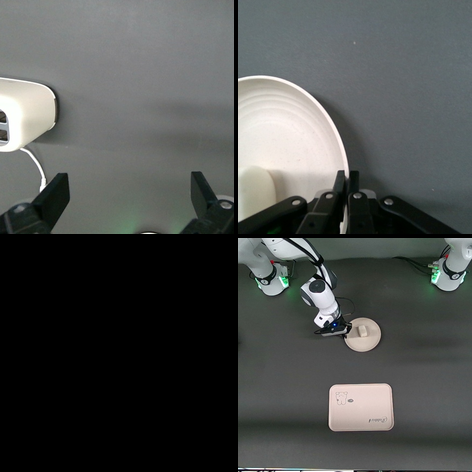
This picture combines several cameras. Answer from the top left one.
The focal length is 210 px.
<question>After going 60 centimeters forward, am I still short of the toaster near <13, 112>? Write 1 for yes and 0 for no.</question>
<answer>0</answer>
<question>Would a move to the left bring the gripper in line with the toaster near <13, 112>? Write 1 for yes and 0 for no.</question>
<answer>1</answer>
